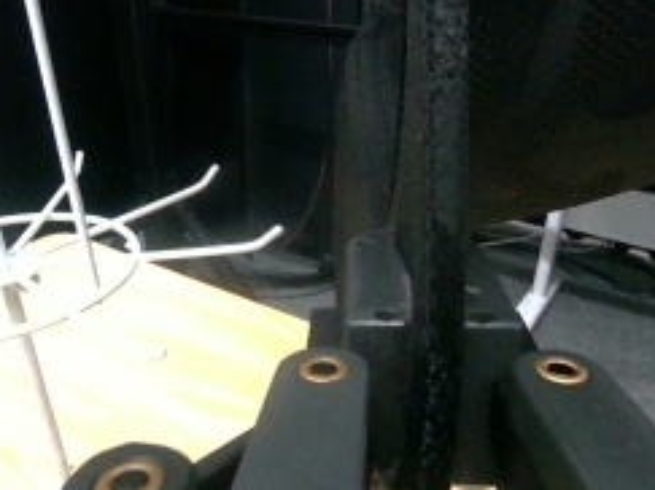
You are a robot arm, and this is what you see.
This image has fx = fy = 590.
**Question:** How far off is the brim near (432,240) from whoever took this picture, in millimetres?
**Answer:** About 69 millimetres

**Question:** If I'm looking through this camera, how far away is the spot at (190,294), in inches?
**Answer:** About 23.6 inches

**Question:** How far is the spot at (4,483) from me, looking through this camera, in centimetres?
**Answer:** About 38.5 centimetres

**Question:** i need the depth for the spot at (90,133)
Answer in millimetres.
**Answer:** About 1506 millimetres

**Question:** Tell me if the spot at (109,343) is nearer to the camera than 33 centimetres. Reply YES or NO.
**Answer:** NO

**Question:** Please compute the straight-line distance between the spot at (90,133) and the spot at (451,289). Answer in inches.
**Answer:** About 62.5 inches

